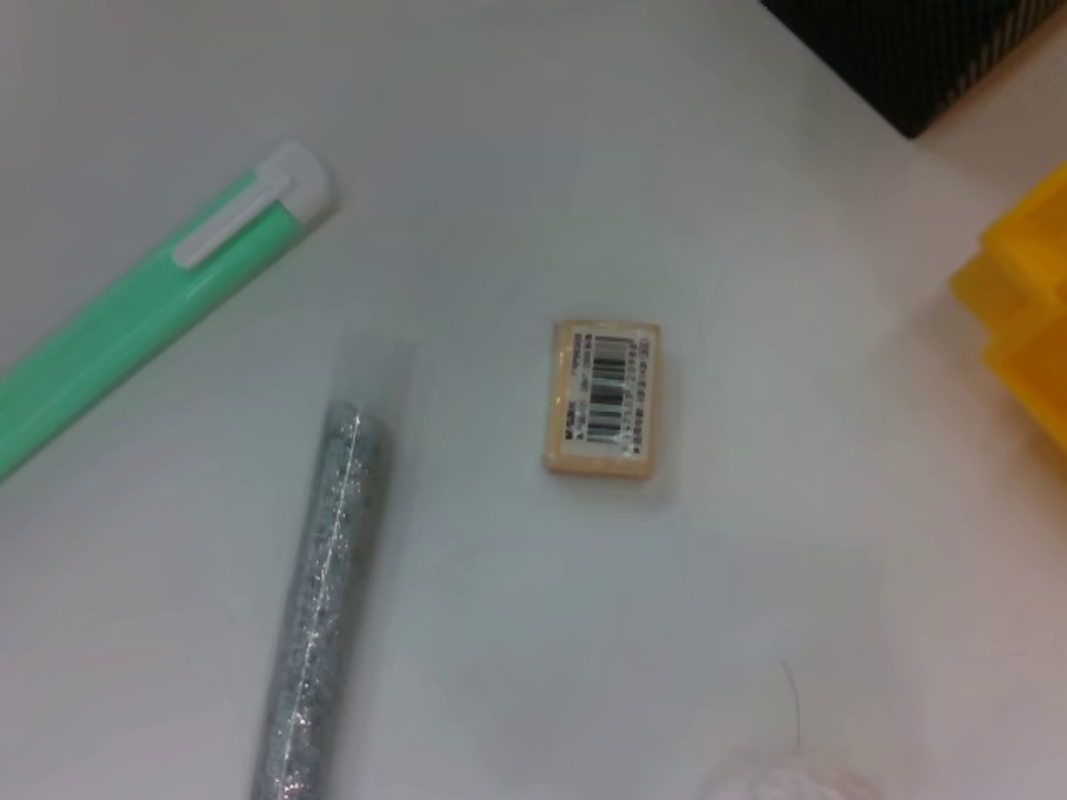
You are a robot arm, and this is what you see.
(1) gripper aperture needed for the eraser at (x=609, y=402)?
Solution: That'd be about 2.2 cm.
